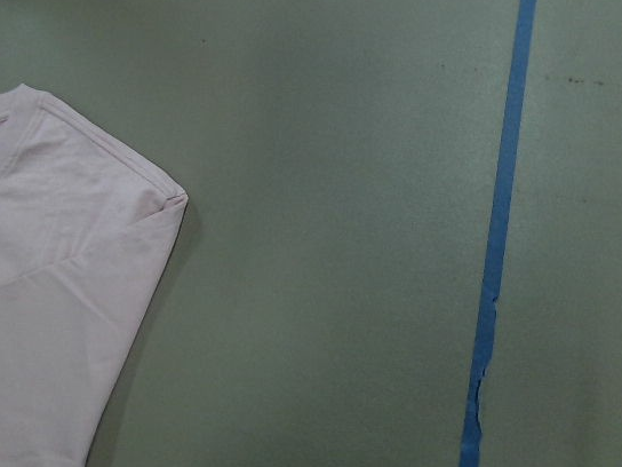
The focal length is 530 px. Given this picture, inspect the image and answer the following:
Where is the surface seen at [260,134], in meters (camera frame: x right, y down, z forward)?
(-0.034, -0.066, 0.349)

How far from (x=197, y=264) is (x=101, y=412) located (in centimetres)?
10.1

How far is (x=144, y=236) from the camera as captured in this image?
1.091ft

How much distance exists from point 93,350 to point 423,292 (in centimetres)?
20.0

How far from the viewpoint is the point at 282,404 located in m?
0.300

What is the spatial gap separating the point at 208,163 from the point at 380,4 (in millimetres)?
163

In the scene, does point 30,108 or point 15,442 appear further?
point 30,108

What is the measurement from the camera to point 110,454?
0.301 m

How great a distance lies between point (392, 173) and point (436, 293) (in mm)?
79

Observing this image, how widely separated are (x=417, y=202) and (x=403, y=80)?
85mm

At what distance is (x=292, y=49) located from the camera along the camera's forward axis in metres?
0.364

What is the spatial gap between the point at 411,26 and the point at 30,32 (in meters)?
0.284

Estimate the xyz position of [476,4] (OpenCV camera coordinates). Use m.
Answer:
(0.112, -0.156, 0.359)

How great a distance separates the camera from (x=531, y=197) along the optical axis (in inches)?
12.54

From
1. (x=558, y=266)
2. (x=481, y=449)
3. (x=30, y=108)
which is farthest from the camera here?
(x=30, y=108)

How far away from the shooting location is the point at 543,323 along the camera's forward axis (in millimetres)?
298

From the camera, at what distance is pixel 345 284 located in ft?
1.035

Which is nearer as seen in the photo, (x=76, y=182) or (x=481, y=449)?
(x=481, y=449)

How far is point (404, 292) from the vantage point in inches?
12.24

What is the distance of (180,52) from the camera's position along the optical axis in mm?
372

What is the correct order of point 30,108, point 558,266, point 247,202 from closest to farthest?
point 558,266 → point 247,202 → point 30,108

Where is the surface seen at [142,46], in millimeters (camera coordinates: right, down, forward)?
(-123, -136, 377)
